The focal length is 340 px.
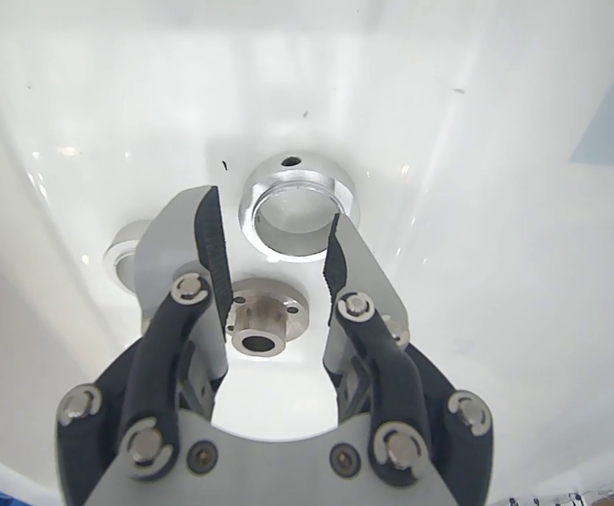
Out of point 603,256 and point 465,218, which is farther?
point 603,256

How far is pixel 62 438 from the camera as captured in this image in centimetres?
6.4

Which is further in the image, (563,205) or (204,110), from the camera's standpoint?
(563,205)

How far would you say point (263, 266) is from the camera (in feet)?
0.583

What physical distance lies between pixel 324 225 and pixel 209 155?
0.193 ft

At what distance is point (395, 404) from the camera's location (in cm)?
7.2

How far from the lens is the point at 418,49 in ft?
0.348

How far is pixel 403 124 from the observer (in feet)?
0.407

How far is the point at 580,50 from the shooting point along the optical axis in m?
0.107

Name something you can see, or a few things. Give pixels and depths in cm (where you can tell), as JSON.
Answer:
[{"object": "small flanged metal hub", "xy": [263, 325], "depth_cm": 17.9}, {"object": "silver ring", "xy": [297, 198]}, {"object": "white tray", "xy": [468, 57], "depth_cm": 10.8}]

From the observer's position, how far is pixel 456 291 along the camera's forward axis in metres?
0.194

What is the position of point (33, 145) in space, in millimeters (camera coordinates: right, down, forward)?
(-115, -45, 125)

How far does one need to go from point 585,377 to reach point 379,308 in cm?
29.4

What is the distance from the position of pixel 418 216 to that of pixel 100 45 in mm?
143

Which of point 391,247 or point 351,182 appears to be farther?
point 391,247

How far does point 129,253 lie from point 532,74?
0.176 m

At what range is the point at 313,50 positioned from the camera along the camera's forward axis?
0.105 metres

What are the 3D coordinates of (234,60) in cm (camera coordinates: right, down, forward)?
(-2.4, -6.5, 10.6)
